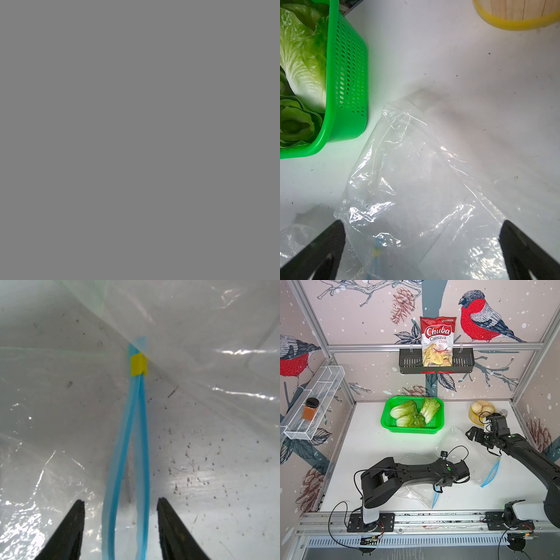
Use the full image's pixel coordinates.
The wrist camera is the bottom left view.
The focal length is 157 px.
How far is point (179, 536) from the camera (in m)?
0.07
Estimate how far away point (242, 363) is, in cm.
11.2
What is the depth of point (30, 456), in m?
0.14
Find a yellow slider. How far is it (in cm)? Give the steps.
Pixel: (138, 364)
Endpoints: (138, 353), (139, 374)
Apparent size = sqrt((139 - 138)^2 + (374 - 353)^2) = 21 px
Actual size: about 1.5 cm
Depth = focal length * actual size / apparent size = 157 * 1.5 / 21 = 11.2 cm
